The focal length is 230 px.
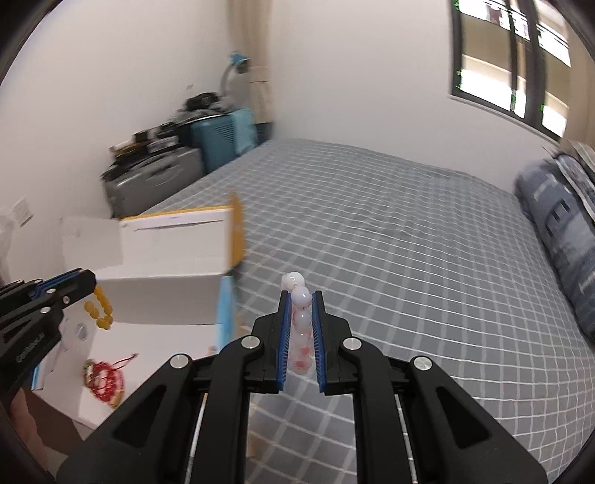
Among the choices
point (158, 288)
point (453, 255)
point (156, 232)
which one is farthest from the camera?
point (453, 255)

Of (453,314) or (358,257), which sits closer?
(453,314)

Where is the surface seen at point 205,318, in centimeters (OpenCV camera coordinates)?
(-16.2, 12.6, 34.0)

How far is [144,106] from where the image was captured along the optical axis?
2.453 ft

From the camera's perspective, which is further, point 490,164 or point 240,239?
point 490,164

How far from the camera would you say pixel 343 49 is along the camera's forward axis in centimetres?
82.8

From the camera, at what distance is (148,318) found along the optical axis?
32.2cm

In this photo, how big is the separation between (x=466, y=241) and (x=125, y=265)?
987 mm

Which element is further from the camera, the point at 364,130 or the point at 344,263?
the point at 364,130

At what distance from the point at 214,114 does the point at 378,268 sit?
1.04 meters

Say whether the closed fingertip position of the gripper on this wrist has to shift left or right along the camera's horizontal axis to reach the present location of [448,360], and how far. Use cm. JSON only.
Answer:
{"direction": "right", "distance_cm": 24.2}

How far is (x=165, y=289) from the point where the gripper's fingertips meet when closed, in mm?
263

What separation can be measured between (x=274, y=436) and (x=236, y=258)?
0.29m

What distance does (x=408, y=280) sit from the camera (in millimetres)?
459

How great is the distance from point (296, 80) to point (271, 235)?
3.160 feet

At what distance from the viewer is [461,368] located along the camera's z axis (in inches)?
10.74

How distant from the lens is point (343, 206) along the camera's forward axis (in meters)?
0.73

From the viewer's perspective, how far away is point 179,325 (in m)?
0.34

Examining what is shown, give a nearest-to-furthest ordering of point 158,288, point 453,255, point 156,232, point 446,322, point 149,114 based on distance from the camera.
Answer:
point 158,288 → point 446,322 → point 156,232 → point 453,255 → point 149,114

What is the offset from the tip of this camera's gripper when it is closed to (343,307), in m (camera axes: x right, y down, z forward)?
(0.070, 0.081, 0.269)

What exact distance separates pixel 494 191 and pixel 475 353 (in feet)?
2.96

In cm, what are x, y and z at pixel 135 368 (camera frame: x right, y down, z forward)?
(-27.8, 20.8, 25.9)

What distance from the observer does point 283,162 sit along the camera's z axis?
39.30 inches

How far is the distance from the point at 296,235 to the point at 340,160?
1.883ft

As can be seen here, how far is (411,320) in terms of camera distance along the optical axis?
1.207 ft

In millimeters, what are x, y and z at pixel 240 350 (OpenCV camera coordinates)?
(-22, 37, 69)

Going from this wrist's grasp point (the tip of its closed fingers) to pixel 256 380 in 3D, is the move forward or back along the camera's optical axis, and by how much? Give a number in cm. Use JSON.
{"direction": "back", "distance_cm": 6.9}
